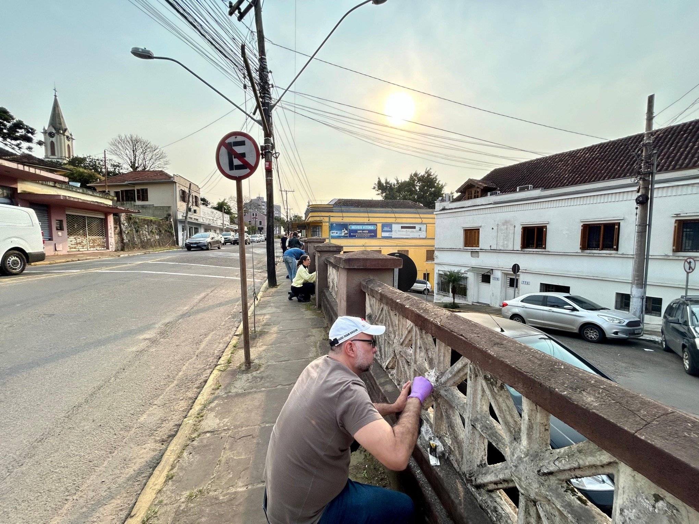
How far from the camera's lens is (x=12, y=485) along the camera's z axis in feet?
8.05

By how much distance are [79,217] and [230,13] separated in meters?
20.3

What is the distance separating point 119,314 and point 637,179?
60.0ft

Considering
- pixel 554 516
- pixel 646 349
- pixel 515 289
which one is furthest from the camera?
pixel 515 289

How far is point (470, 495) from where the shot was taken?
5.25 ft

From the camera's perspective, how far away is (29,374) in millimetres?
4066

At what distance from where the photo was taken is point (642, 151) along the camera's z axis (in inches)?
566

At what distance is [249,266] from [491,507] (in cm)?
1660

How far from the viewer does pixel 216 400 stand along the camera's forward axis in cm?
362

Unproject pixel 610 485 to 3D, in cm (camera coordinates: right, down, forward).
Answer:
(175, 150, 222)

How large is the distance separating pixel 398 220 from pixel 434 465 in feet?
111

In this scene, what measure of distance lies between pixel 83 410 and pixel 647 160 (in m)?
17.9

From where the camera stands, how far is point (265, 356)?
15.7 ft

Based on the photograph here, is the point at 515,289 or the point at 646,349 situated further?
the point at 515,289

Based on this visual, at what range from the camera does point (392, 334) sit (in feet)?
9.14

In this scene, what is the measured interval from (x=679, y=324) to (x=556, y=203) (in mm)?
10154

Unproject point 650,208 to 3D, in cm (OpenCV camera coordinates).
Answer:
(1159, -207, 1280)

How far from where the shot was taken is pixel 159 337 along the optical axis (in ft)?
18.4

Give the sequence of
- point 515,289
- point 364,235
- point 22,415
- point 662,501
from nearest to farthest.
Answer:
point 662,501
point 22,415
point 515,289
point 364,235

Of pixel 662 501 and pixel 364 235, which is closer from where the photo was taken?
pixel 662 501

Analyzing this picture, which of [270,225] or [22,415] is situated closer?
[22,415]

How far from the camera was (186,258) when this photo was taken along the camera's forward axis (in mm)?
17531

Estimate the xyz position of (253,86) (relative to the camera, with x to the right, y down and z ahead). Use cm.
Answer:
(-202, -370, 698)
